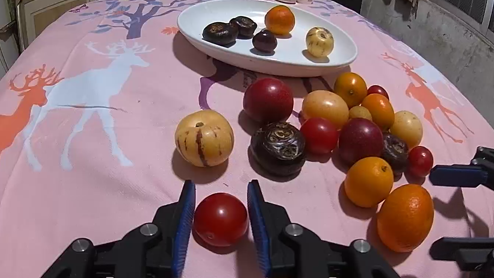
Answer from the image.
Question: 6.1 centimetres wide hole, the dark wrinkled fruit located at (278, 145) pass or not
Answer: yes

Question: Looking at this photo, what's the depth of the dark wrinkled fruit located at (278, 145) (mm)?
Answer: The dark wrinkled fruit located at (278, 145) sits about 148 millimetres away.

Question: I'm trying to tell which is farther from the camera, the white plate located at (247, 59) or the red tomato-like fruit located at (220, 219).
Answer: Probably the white plate.

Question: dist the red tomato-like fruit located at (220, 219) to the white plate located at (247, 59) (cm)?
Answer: That's roughly 15.2 centimetres.

